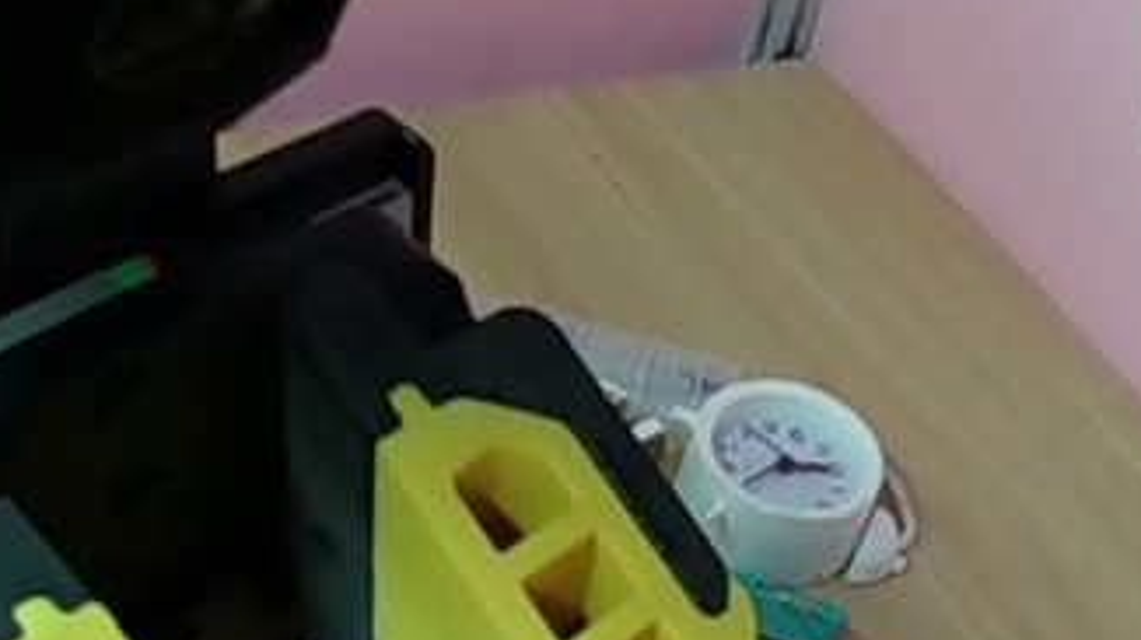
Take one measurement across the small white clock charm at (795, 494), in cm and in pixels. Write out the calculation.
Physical size ≈ 9.8 cm
Edges: (731, 387), (844, 576)
Size in pixels = √((844 - 731)² + (576 - 387)²) = 220 px
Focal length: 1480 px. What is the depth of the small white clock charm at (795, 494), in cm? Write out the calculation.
Distance = focal length · physical size / size in pixels = 1480 · 9.8 / 220 = 65.9 cm
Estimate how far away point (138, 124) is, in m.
0.112
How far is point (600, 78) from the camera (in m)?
1.001
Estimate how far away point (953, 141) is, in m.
0.880
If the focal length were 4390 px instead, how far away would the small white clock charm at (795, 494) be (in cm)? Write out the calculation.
Distance = focal length · physical size / size in pixels = 4390 · 9.8 / 220 = 195.6 cm
